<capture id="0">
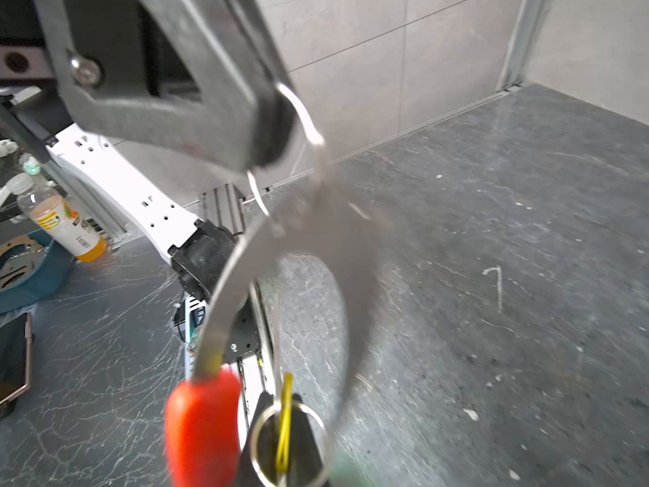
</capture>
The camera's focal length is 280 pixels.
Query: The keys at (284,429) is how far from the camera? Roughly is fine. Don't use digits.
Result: Seventy-three millimetres
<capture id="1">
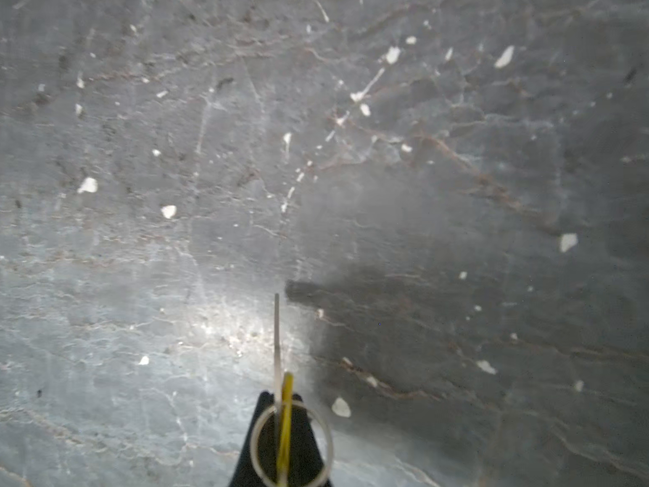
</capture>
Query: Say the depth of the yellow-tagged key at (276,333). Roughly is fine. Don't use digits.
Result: One hundred twenty-one millimetres
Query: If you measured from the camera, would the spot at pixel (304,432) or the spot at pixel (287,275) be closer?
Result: The spot at pixel (304,432)
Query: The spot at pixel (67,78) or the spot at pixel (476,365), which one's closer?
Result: The spot at pixel (476,365)
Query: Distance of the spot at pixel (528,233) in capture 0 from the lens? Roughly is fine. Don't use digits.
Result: Four hundred sixty-six millimetres
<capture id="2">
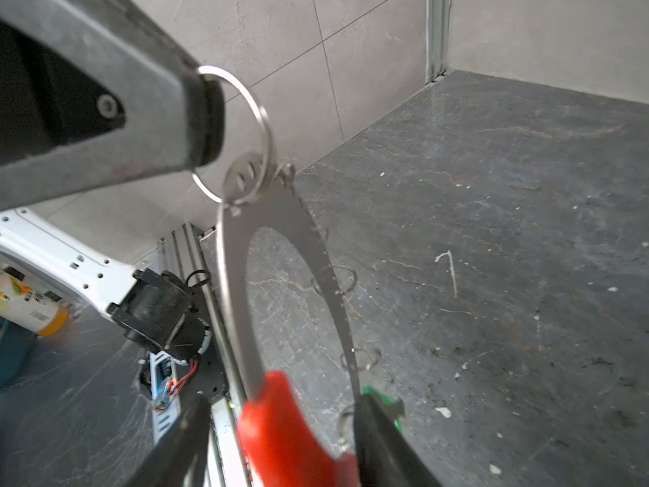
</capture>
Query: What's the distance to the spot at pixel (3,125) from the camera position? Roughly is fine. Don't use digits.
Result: Fifty-nine millimetres
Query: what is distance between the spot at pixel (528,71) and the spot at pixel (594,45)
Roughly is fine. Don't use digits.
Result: Ninety-nine millimetres
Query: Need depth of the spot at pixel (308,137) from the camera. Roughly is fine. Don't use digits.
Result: Seven hundred two millimetres
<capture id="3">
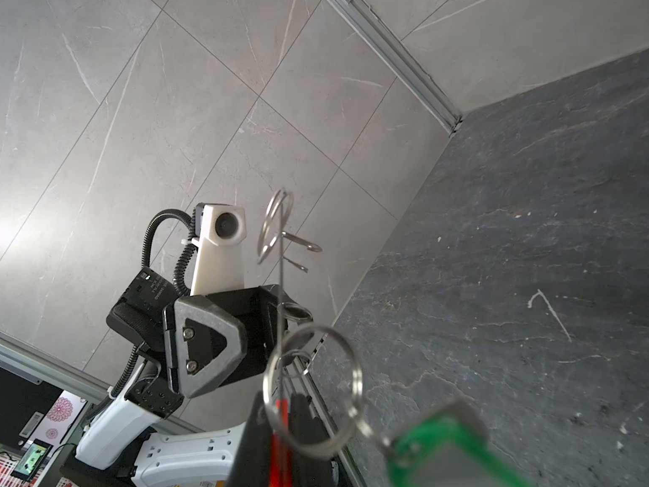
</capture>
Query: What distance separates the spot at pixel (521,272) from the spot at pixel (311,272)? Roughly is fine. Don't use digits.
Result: Four hundred forty-four millimetres
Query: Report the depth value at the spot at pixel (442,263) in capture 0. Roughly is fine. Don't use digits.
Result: Four hundred fifty-three millimetres
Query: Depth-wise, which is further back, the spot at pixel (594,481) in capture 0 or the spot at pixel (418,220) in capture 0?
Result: The spot at pixel (418,220) in capture 0
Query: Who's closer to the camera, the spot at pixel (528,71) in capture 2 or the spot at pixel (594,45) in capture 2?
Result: The spot at pixel (594,45) in capture 2
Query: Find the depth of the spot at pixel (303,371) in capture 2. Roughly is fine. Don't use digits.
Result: Three hundred sixty-five millimetres
